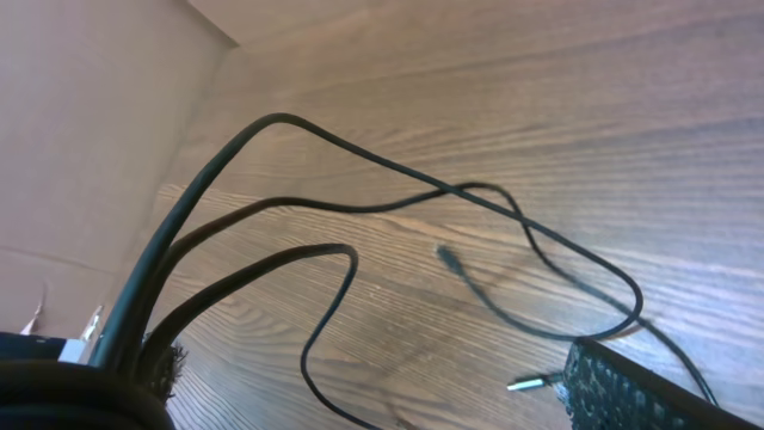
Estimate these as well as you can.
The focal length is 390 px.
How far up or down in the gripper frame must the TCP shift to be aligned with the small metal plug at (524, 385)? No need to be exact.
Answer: 0.19 m down
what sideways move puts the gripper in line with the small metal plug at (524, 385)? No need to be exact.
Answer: 0.12 m right
